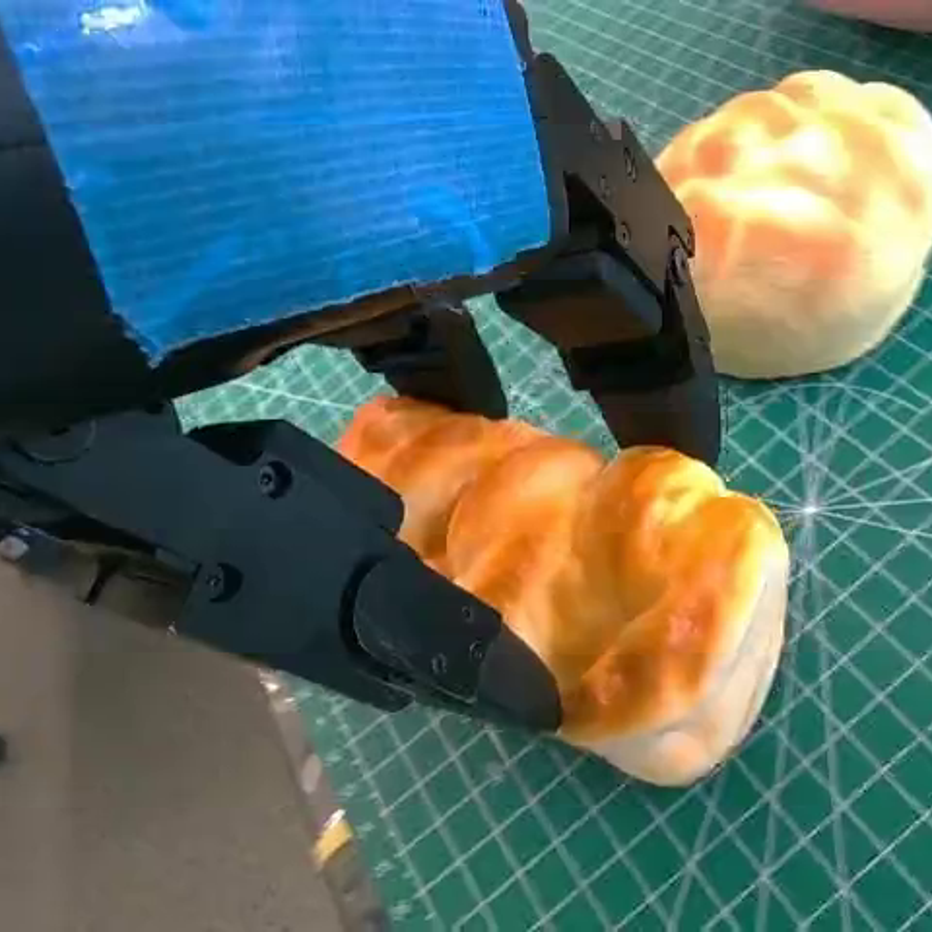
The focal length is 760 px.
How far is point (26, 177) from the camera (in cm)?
4.8
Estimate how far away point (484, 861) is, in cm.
15.8
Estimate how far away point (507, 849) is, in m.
0.157
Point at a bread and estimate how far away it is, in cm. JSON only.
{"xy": [806, 183], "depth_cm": 16.6}
